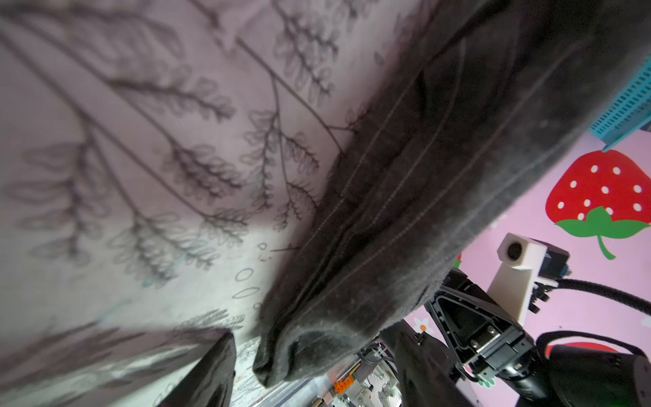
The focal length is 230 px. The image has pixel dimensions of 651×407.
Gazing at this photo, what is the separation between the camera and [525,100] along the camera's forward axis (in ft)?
0.16

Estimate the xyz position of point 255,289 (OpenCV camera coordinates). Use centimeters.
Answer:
(-2.3, 2.7, 8.5)

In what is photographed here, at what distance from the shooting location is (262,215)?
0.07 m

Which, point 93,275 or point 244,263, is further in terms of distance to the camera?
point 244,263

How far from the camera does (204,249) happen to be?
5.8 centimetres

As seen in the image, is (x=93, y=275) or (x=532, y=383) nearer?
(x=93, y=275)

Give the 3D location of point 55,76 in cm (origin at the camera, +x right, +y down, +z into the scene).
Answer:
(-3.2, -1.6, 2.8)

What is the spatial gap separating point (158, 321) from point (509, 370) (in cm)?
31.4

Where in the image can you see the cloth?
[405,211]

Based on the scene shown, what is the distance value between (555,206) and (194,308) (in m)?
0.77

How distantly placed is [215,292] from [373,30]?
0.08 m

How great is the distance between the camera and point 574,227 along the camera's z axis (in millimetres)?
521

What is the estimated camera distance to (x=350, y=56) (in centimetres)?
5.1

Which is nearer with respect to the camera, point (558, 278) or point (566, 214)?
point (558, 278)

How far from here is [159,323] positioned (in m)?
0.06

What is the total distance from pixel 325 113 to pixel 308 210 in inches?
1.24

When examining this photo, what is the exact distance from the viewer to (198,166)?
0.04 m

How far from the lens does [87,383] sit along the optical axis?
0.06 metres
